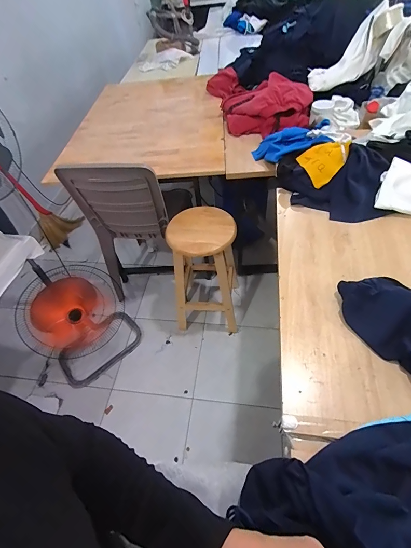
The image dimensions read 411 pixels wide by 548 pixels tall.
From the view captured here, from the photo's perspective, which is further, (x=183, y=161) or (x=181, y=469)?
(x=183, y=161)

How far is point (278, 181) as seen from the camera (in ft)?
3.472

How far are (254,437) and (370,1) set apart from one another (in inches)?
83.07

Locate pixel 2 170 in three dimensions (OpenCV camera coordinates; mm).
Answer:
(-819, -417, 1178)

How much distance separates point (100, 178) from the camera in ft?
3.805

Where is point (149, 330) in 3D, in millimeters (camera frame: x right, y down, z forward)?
(-323, 323, 1677)

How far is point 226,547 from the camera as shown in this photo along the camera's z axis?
0.888 ft

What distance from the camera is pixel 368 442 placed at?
1.684 feet

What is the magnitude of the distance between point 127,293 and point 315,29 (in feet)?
6.136

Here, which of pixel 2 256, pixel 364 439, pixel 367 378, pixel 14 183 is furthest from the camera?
pixel 14 183

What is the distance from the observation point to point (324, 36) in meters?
1.559

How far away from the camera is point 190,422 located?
1.337m

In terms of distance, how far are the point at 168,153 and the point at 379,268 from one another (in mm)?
1063

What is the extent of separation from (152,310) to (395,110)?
5.084 ft

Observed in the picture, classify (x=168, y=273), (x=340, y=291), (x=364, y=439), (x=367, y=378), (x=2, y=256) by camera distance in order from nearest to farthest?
(x=364, y=439), (x=367, y=378), (x=340, y=291), (x=2, y=256), (x=168, y=273)

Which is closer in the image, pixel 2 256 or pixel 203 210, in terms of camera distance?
pixel 2 256

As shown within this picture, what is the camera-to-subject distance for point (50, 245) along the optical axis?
2433 millimetres

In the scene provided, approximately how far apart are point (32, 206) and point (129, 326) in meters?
1.479

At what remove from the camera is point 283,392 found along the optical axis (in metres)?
0.591

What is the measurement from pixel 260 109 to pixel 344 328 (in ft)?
3.764

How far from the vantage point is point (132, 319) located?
1.712 m

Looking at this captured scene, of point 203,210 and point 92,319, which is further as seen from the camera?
point 92,319

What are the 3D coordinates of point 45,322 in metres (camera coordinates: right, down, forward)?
(-0.703, 0.211, 1.288)
